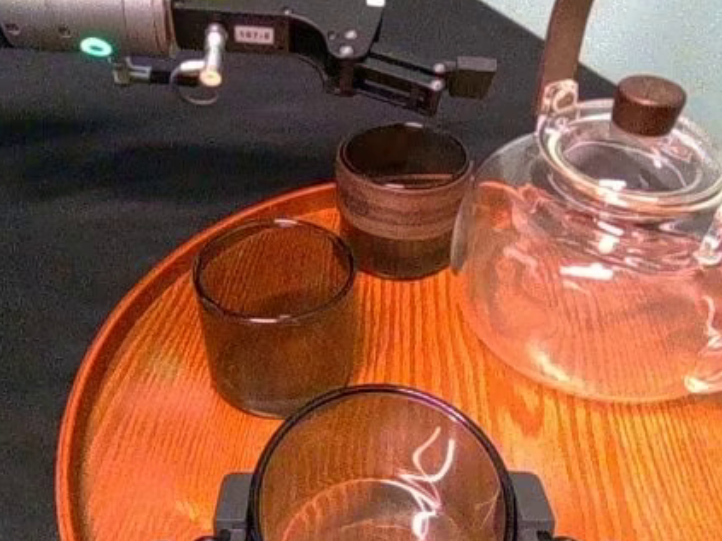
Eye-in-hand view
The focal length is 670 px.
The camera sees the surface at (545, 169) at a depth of 29.0 cm.
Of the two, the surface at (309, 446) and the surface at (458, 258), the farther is the surface at (458, 258).
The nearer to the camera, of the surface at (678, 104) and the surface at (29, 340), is the surface at (678, 104).
